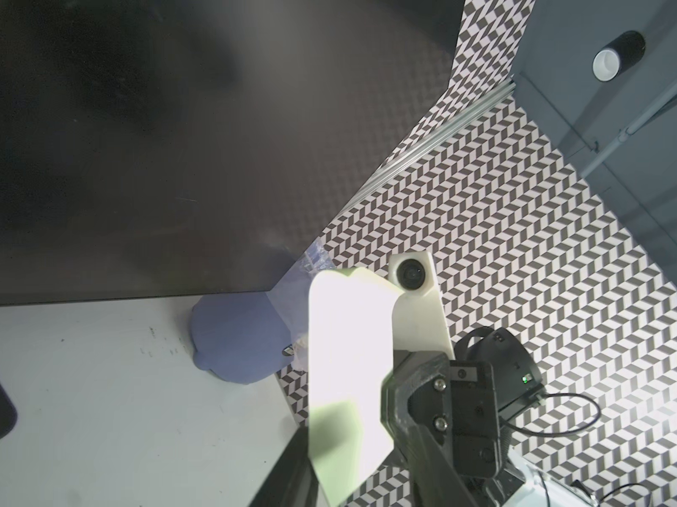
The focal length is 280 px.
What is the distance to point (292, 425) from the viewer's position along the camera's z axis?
2.198 ft

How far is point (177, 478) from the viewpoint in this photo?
0.361m

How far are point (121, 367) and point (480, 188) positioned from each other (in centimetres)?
86.6

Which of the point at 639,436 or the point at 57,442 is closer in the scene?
the point at 57,442

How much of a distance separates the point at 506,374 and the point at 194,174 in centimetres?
28.4

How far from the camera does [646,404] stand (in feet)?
1.970

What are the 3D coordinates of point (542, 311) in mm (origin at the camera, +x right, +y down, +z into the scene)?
(503, 134, 696)

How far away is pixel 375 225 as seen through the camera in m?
0.849

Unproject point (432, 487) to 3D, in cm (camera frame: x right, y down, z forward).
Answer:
(2.3, 5.3, 6.7)

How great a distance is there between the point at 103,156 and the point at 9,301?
3.35 inches

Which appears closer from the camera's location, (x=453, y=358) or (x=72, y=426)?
(x=453, y=358)

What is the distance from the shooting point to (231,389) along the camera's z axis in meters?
0.541

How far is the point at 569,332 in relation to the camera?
26.40 inches

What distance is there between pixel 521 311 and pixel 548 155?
1.311ft

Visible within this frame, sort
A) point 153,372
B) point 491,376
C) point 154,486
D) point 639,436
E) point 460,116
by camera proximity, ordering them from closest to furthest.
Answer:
point 491,376
point 154,486
point 153,372
point 639,436
point 460,116

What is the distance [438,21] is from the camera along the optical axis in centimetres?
24.8

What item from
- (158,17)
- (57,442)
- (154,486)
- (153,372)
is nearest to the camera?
(158,17)

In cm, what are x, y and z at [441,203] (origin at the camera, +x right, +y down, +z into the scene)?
(29.5, -13.3, 81.6)

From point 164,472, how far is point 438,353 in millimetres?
386

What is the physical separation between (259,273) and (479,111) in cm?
78.7

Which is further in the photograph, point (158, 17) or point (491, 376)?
point (491, 376)

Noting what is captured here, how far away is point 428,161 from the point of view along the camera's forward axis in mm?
845

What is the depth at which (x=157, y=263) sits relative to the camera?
0.207 metres
